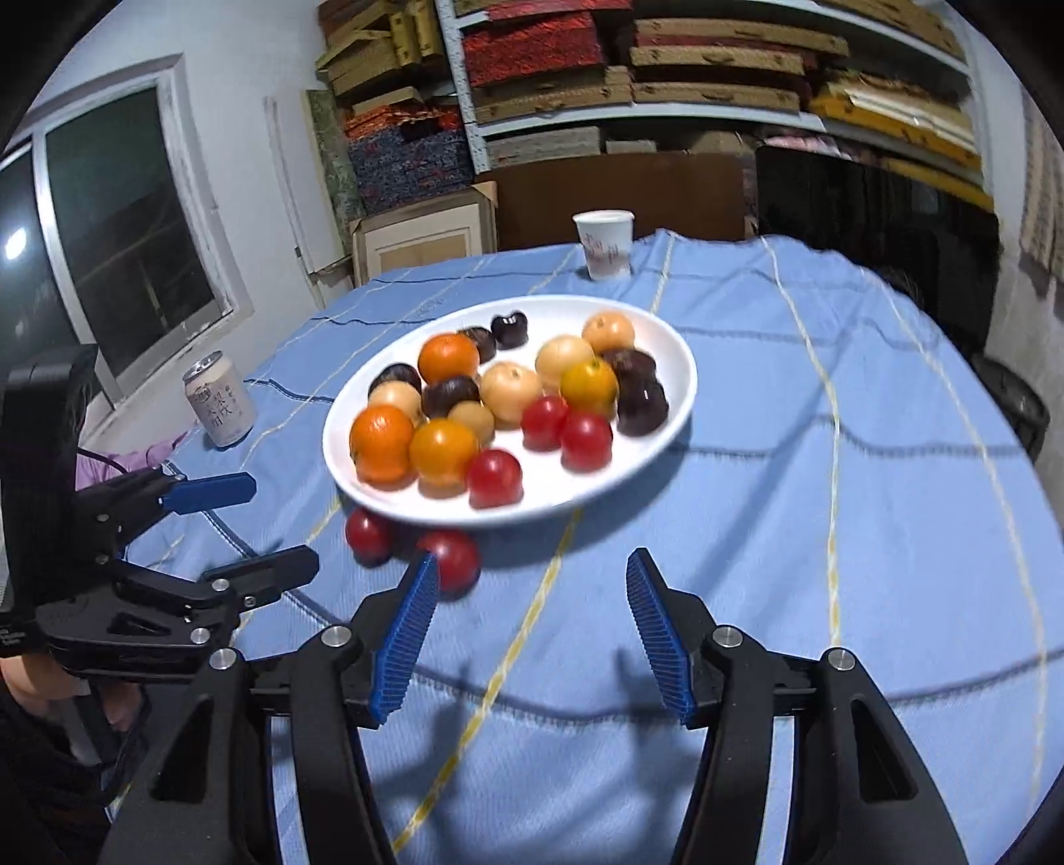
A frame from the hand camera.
camera depth of the small red tomato located at (585, 434): 22 centimeters
required jaw opening for the small red tomato located at (585, 434): 3 centimeters
the red cherry tomato located at (493, 476) depth (from camera): 20 centimeters
